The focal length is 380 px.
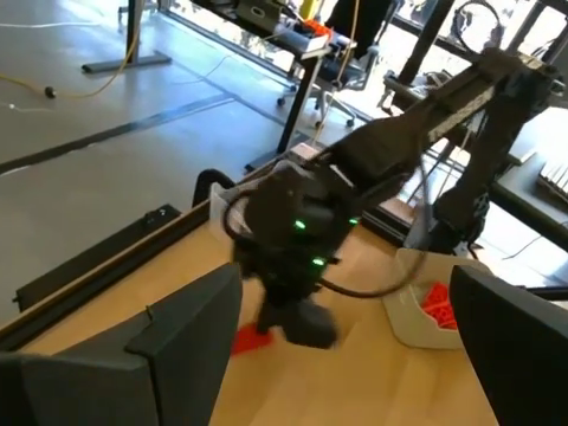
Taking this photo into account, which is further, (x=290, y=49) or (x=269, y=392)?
(x=290, y=49)

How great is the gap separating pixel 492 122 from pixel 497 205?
1.969ft

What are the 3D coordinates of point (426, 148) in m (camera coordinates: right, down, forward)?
(0.159, -0.072, 0.417)

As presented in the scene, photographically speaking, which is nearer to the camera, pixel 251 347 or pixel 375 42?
pixel 251 347

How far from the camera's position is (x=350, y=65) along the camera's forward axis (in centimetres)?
314.4

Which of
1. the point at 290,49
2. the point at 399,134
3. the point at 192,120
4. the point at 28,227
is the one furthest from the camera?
the point at 192,120

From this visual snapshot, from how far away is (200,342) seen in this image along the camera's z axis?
3.09 inches

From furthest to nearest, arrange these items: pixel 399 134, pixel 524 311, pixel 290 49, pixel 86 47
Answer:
pixel 86 47, pixel 290 49, pixel 399 134, pixel 524 311

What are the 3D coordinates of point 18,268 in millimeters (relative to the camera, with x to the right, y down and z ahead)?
(-968, 201, 1448)

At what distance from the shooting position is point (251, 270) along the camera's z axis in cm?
41.6

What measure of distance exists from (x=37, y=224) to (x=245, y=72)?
8.464ft

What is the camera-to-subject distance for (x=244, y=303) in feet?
1.839

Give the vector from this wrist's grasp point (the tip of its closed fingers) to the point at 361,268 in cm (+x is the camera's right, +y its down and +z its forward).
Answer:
(12.7, 8.2, 59.0)

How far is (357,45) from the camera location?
293.8 centimetres

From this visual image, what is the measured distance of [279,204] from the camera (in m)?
0.362

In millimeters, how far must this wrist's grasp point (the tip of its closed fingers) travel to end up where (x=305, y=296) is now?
335

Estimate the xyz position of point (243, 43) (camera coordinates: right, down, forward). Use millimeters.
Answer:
(-403, -1700, 3864)

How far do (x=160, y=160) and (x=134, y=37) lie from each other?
3.813 ft

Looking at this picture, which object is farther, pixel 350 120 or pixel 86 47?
pixel 350 120

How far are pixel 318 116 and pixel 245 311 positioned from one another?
9.729 feet

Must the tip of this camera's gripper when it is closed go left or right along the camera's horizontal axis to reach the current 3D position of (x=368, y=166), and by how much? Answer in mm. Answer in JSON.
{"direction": "right", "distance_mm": 70}

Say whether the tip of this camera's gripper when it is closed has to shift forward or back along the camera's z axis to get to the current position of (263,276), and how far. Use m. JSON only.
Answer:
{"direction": "forward", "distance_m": 0.302}

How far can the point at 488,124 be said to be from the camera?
537 mm

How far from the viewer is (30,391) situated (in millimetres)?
39

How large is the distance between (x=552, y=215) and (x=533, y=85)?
660 millimetres

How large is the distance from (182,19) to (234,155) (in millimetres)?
2334

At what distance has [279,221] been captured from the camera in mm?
361
